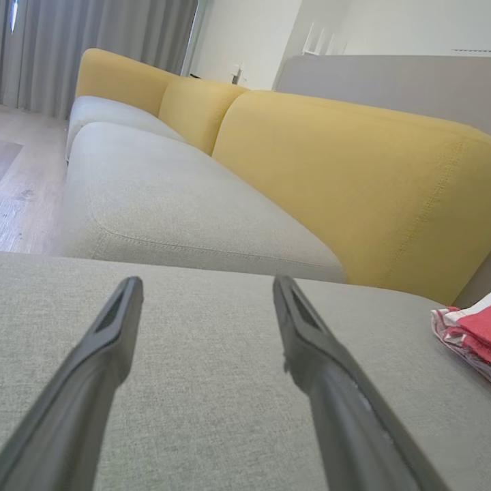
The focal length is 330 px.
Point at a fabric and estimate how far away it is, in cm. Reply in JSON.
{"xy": [394, 181], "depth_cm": 69.5}
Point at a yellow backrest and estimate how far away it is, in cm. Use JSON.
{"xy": [197, 99], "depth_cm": 181.7}
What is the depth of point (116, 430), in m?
0.173
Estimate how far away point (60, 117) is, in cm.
313.1
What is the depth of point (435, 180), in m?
0.638
